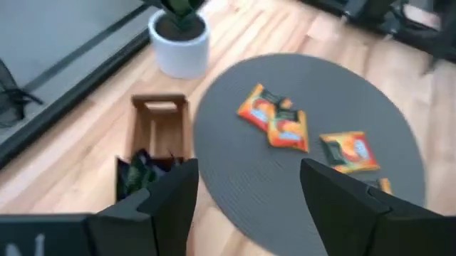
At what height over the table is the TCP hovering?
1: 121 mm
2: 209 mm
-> 2
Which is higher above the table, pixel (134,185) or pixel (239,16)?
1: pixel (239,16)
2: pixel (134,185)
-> 2
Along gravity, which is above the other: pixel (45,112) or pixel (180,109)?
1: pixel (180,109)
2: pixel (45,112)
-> 1
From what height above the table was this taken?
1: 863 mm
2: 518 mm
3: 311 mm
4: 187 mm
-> 3
